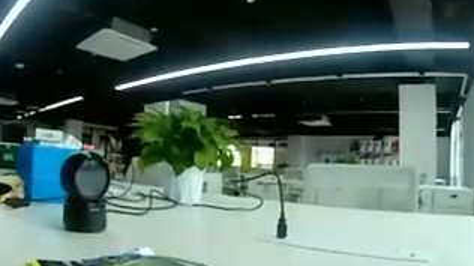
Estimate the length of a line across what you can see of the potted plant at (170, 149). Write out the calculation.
Actual size ≈ 27.4 cm
Edges: (137, 137), (219, 168)
Size in the image = √((219 - 137)² + (168 - 137)²) = 88 px
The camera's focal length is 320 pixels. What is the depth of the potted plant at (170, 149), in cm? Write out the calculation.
Depth = focal length · actual size / size in the image = 320 · 27.4 / 88 = 99.6 cm
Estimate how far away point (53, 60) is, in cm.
424.4
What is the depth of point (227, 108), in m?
5.345
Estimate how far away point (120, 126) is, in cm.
525.0
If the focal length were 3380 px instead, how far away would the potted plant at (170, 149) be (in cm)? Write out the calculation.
Depth = focal length · actual size / size in the image = 3380 · 27.4 / 88 = 1052.4 cm
